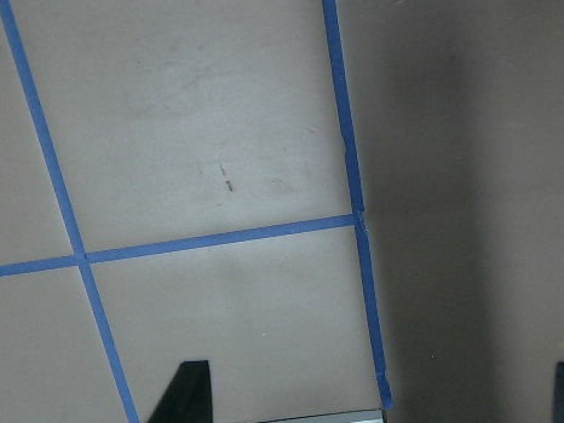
Could you estimate how far the point at (523, 397) is from the camera? [mm] No need to be exact. Answer: Roughly 512 millimetres.
Of the point at (458, 203) and the point at (286, 411), which lies nearer to the camera? Answer: The point at (458, 203).
How far away from the viewer does the point at (174, 218) sit? [mm] No need to be exact. Answer: Roughly 479 millimetres.
Depth estimate for the point at (194, 267), please. [mm] No need to be exact. Answer: Roughly 492 millimetres.
Guess how far the point at (127, 21) is from the lens. [mm] No need to be exact. Answer: Roughly 429 millimetres.
